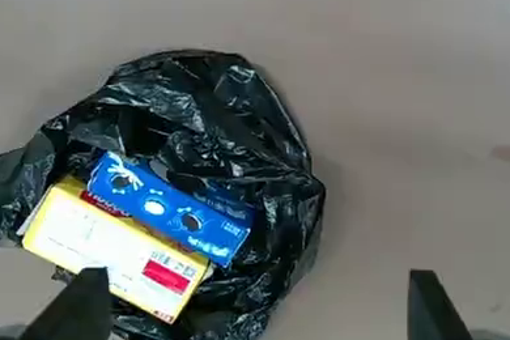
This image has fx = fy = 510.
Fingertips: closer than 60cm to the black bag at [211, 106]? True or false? true
